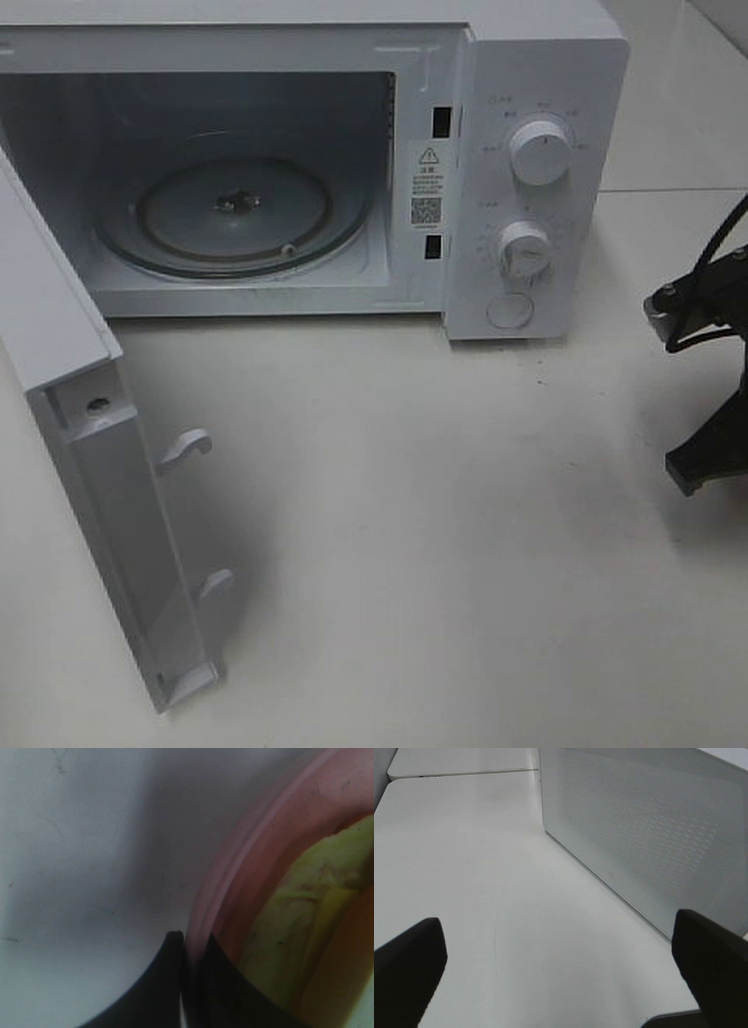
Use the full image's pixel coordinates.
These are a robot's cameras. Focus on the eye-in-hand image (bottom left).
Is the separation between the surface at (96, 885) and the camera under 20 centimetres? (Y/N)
Y
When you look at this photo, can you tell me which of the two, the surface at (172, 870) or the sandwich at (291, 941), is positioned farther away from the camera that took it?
Probably the surface at (172, 870).
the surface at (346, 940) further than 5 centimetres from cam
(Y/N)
Y
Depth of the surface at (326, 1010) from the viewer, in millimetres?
Its depth is about 104 millimetres.
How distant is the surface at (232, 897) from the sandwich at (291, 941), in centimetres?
Close to 2.8 centimetres.
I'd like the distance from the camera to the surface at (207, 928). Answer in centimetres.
Looks like 9.7 centimetres.
